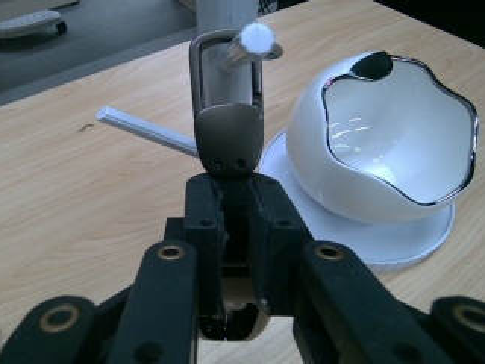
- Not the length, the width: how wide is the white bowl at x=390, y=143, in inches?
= 4.8
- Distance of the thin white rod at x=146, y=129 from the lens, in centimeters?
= 14.2
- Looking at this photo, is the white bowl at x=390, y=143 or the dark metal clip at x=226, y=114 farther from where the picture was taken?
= white bowl
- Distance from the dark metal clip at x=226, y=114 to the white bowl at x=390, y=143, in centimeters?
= 25.1
